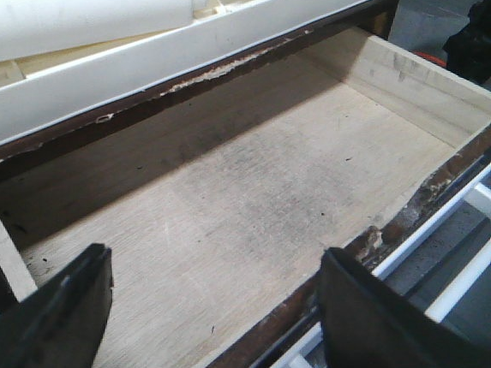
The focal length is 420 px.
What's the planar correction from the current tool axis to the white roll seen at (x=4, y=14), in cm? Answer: 8.2 to the left; 6.5 up
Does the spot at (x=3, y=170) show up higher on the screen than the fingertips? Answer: yes
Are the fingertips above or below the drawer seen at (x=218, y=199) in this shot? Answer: below
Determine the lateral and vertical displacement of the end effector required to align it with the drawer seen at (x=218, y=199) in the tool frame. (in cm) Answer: 0.3 to the right; 5.6 down
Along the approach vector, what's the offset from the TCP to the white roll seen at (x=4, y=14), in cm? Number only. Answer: 8.0
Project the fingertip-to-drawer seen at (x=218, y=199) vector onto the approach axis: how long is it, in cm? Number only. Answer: 15.8
